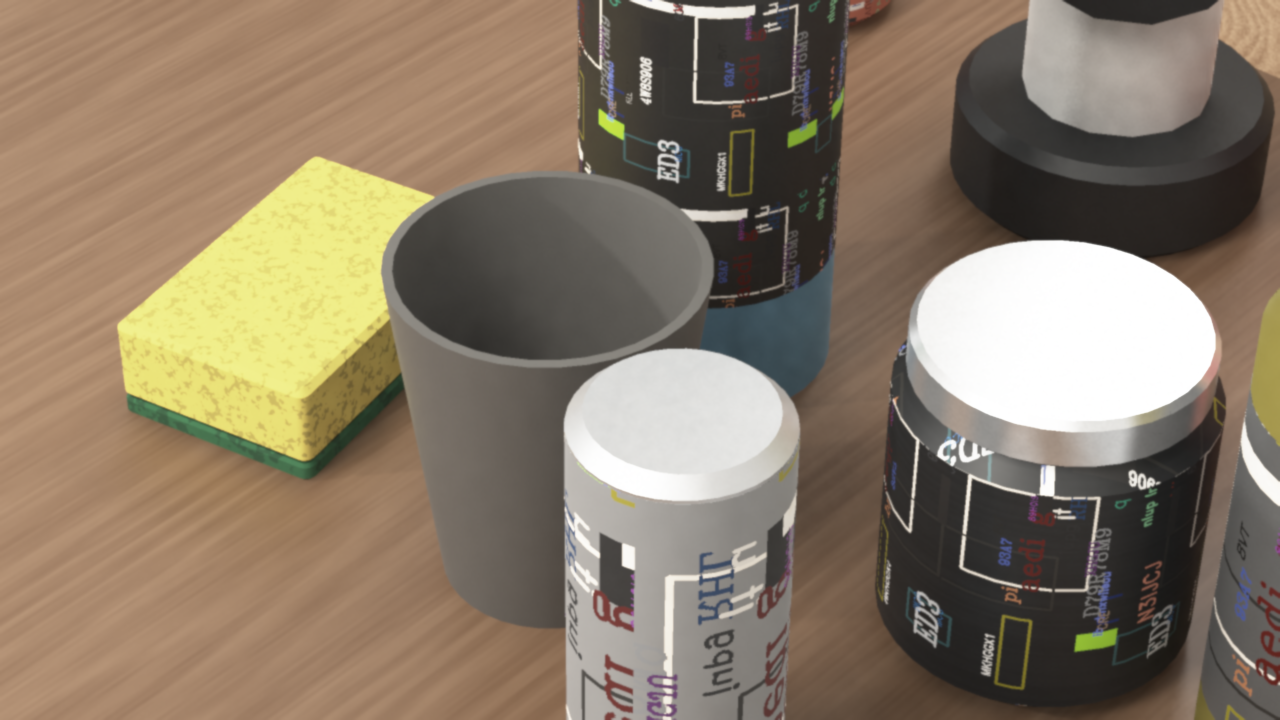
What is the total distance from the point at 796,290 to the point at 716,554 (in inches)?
8.39

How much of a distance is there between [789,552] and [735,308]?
18.2 centimetres

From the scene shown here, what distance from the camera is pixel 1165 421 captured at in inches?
28.90

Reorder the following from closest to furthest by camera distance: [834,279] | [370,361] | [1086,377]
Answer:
1. [1086,377]
2. [370,361]
3. [834,279]

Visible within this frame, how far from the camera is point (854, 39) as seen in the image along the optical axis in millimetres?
1049

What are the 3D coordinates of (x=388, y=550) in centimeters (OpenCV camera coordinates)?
(-7.0, 5.3, 83.5)

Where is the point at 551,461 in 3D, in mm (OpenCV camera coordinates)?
(-23, 26, 764)

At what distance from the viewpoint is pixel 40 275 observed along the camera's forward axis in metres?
0.935

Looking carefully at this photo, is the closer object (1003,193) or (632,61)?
(632,61)

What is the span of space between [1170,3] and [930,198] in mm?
115

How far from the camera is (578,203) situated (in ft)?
2.650

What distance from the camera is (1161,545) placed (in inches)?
29.77

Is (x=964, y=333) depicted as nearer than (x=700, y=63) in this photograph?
Yes

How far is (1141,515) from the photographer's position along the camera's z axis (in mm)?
745

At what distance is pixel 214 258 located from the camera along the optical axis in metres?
0.888

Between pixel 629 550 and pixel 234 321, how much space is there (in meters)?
0.234

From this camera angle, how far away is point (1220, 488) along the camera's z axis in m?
0.860
